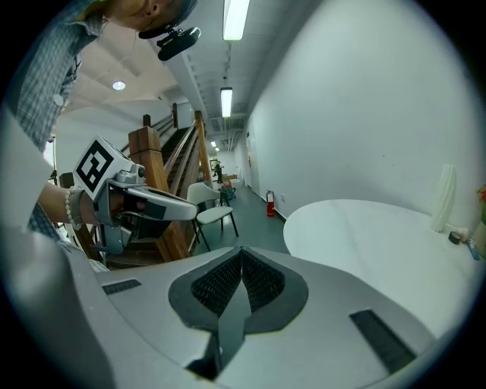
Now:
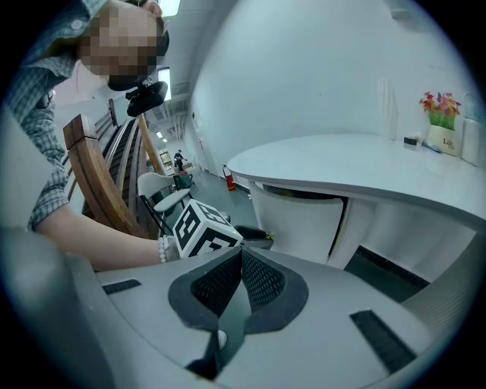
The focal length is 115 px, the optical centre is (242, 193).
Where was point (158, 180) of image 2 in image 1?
[206, 192]
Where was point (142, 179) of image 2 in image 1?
[192, 187]
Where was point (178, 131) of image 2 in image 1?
[230, 143]
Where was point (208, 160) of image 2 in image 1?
[253, 179]
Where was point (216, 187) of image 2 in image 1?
[255, 206]
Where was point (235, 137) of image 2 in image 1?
[285, 169]
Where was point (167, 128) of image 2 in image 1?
[221, 139]
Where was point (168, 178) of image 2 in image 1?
[216, 192]
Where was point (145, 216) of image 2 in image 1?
[186, 221]
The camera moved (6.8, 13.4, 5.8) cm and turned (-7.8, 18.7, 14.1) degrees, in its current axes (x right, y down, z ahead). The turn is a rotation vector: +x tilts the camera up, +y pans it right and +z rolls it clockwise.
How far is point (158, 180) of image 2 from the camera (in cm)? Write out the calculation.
Same point in image 1: (206, 192)
Lens distortion: too large to triangulate
Depth by eye ≈ 128.5 cm
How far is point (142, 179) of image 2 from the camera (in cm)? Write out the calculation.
Same point in image 1: (192, 187)
Lens distortion: too large to triangulate
Depth by eye ≈ 110.0 cm
